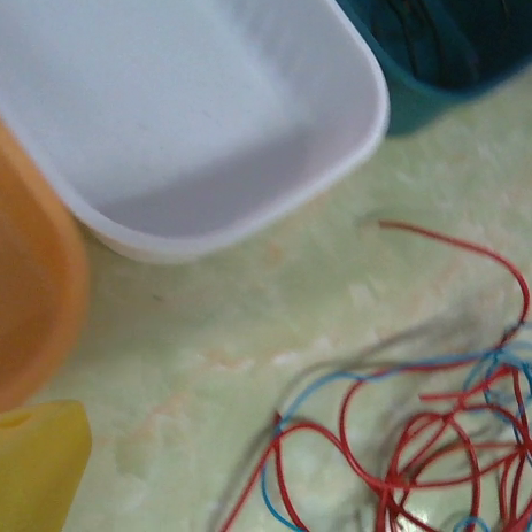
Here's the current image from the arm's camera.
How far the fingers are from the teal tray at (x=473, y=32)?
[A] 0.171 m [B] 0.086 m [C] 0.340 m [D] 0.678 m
C
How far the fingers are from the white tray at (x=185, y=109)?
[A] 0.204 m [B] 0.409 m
A
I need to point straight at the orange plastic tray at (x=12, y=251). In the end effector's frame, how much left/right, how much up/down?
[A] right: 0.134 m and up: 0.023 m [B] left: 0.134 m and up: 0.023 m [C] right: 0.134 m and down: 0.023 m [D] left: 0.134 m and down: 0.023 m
D
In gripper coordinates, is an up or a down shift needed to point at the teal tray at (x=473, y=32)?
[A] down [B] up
B
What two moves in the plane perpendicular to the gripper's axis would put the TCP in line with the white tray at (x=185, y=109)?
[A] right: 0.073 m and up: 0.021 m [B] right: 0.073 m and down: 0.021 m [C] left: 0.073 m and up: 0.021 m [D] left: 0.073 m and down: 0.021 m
C
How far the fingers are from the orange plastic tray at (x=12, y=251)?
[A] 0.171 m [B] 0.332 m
A
